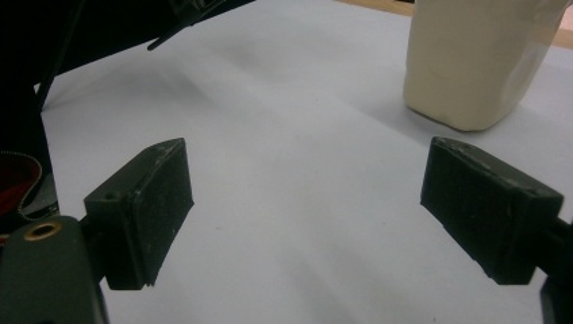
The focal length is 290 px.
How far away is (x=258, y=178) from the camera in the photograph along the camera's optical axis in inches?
9.72

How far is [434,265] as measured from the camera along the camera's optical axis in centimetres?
17.3

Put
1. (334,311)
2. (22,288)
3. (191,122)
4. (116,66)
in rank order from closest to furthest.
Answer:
(22,288), (334,311), (191,122), (116,66)

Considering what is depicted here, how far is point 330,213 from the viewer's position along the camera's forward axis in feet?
0.69

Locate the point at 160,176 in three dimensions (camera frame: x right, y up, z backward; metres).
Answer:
(-0.032, -0.004, -0.075)

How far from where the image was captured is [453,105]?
0.23 metres

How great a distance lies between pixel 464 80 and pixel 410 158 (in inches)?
2.73

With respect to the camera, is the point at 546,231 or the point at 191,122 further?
the point at 191,122

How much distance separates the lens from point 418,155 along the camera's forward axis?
0.778 ft

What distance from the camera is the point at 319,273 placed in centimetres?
18.1

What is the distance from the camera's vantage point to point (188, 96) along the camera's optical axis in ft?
1.20

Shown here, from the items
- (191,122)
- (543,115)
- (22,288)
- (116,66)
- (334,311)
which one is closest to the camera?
(22,288)

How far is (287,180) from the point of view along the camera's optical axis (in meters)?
0.24

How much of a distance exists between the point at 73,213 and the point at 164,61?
288mm

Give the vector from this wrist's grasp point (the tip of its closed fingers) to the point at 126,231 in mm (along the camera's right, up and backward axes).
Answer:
(-44, -9, 49)

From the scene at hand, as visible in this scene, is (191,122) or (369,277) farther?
(191,122)

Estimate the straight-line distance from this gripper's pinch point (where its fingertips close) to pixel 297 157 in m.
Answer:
0.15

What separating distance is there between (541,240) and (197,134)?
288mm

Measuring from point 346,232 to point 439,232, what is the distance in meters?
0.06

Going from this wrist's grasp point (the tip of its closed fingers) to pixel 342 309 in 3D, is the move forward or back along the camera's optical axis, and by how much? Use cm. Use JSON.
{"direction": "forward", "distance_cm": 5.1}

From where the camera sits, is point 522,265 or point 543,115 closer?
point 522,265

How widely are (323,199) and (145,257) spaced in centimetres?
16.5

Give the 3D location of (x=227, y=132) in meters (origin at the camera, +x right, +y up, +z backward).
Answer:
(-0.059, 0.029, -0.299)

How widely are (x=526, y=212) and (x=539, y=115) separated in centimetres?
25.8

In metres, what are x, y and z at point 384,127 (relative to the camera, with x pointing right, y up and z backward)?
(0.090, 0.031, -0.269)

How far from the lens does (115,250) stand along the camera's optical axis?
6.6cm

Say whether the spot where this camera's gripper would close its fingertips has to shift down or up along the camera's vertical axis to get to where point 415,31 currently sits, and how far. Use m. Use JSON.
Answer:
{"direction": "up", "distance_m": 0.108}
